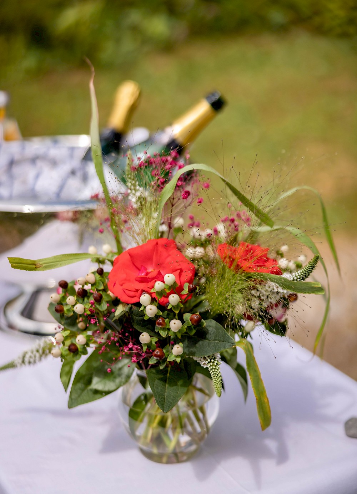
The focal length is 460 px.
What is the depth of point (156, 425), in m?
0.53
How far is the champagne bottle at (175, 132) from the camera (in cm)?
83.8
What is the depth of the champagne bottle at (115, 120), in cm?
95.5
